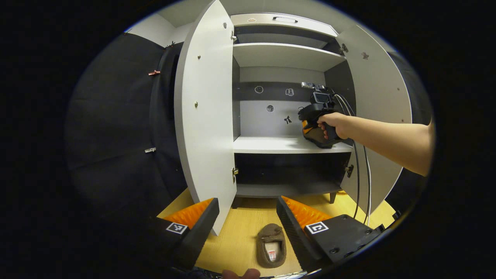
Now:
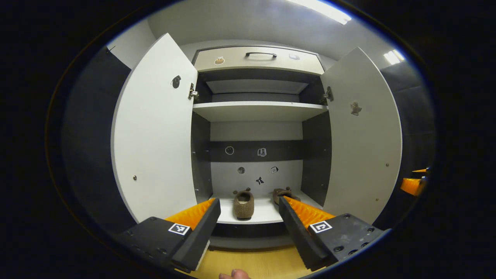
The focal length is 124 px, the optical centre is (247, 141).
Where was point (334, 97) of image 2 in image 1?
[348, 50]
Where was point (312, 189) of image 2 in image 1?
hidden
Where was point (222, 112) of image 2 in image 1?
[256, 53]
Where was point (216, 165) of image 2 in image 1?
[245, 103]
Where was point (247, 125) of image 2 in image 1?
[275, 70]
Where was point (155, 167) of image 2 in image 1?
[212, 63]
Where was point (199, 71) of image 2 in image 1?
[235, 25]
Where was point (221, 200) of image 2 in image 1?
[251, 136]
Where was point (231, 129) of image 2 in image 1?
[260, 72]
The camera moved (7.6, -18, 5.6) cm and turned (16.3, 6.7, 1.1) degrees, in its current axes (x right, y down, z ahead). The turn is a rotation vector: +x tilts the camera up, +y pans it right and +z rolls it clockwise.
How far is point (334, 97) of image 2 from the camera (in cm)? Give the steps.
In image 1: (348, 50)
Lens distortion: too large to triangulate
Estimated depth: about 32.5 cm
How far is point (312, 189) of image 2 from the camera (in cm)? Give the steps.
In image 1: hidden, so can't triangulate
Estimated depth: about 47.3 cm
